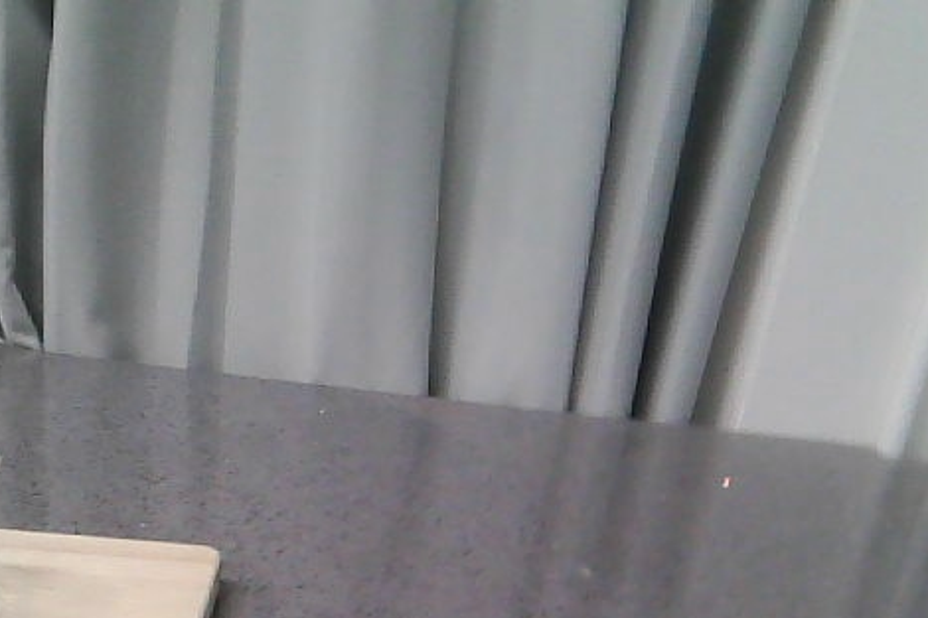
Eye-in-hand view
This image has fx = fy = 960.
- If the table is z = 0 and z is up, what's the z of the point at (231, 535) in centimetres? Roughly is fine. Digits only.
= 0
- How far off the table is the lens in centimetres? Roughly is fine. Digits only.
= 22
